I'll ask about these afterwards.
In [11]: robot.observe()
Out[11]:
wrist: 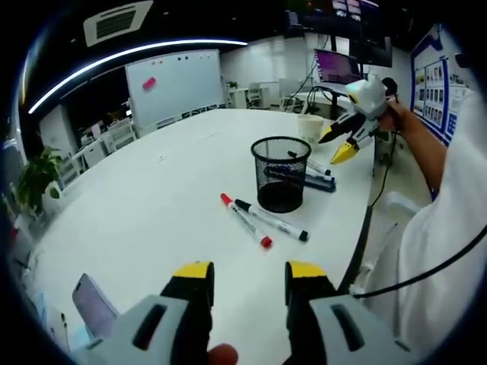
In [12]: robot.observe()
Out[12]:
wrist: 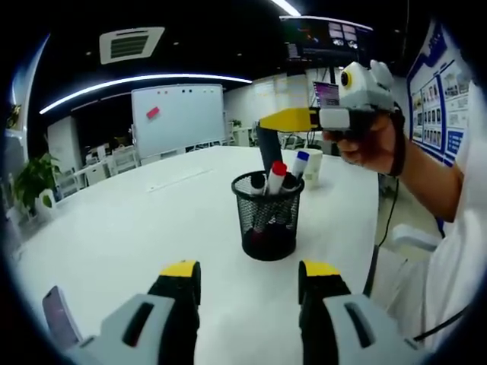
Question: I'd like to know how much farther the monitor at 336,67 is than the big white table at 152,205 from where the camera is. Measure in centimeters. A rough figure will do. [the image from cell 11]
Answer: About 33 centimetres.

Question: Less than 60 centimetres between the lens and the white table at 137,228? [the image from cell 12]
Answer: Yes.

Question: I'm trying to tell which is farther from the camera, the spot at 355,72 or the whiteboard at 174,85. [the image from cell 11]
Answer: The whiteboard at 174,85.

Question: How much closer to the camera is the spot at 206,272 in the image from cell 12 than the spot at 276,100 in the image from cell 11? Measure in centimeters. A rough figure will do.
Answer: 438 centimetres.

